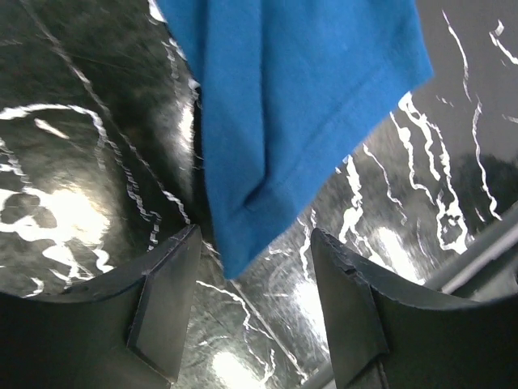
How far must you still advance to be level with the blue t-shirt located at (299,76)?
Along the gripper's pointing direction, the blue t-shirt located at (299,76) lies ahead of the fingertips by 5.6 centimeters.
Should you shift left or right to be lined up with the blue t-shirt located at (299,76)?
The lateral correction needed for the blue t-shirt located at (299,76) is to the right.
